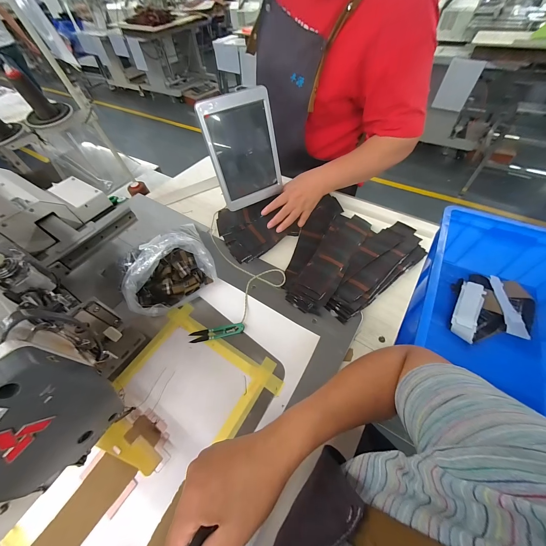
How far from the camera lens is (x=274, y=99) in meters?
0.587

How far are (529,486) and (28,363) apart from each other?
34.9cm

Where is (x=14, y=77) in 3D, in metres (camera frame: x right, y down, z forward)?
(-0.658, -0.499, 0.585)

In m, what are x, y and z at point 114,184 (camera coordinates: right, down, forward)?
(-0.615, -0.342, 0.889)

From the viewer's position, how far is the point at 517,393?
54.1cm

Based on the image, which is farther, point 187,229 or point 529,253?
point 529,253

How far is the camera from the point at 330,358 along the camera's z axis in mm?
407

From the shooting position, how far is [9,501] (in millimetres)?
208

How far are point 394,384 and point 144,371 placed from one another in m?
0.402

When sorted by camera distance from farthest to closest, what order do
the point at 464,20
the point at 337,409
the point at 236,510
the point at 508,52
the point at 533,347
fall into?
1. the point at 464,20
2. the point at 508,52
3. the point at 533,347
4. the point at 337,409
5. the point at 236,510

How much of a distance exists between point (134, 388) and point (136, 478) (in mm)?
124

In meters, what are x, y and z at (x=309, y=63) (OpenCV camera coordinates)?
(0.078, -0.447, 0.489)

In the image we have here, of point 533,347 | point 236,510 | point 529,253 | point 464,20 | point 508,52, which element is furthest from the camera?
point 464,20

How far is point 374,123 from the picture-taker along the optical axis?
1.733ft

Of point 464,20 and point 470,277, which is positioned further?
point 464,20

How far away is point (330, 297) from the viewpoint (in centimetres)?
45.4

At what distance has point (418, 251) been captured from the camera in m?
0.534

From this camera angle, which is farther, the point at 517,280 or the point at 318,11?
the point at 517,280

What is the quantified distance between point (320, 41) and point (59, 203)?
73.3cm

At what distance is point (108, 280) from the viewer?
0.524 meters

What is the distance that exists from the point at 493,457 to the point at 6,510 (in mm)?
401

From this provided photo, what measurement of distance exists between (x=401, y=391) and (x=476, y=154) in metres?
2.654

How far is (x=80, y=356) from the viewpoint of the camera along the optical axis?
0.853 feet
